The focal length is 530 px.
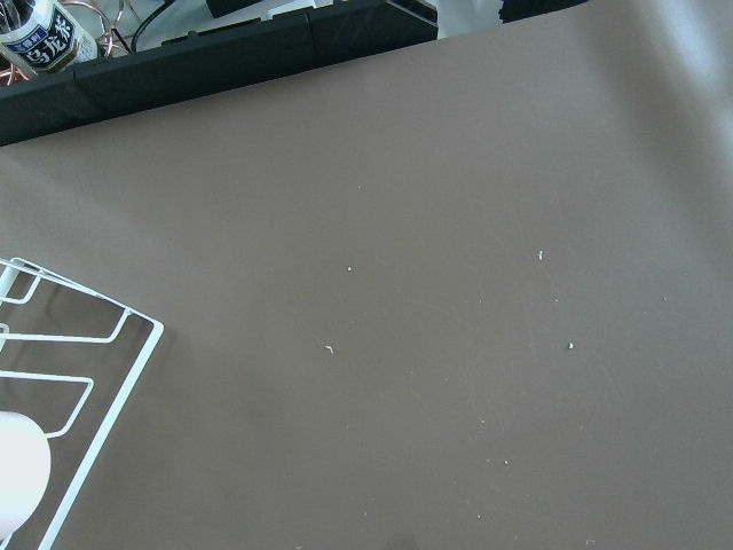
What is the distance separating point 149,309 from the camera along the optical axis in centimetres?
40.9

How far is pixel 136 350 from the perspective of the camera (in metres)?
0.402

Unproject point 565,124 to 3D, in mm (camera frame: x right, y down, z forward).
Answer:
(161, -125, 433)

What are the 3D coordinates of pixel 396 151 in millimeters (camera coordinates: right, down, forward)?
(24, -102, 432)

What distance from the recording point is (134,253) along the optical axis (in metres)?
0.420

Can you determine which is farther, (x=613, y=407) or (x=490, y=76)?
(x=490, y=76)

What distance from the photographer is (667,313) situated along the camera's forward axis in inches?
15.57

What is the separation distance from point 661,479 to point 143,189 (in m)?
0.445

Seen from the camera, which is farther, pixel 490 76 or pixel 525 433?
pixel 490 76

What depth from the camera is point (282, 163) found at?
0.433 m

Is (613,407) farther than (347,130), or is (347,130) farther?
(347,130)

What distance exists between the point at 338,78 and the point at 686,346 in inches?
13.51

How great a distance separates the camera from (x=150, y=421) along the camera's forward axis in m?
0.390

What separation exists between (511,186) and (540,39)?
136 mm

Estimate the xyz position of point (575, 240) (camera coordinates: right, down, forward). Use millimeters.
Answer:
(160, -29, 410)

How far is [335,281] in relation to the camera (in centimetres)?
40.9

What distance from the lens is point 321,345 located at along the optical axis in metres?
0.398

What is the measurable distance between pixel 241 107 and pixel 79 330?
22.0cm

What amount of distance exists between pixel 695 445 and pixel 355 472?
241 millimetres

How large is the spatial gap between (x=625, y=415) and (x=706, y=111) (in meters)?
0.255

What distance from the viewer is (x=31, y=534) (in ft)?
1.229
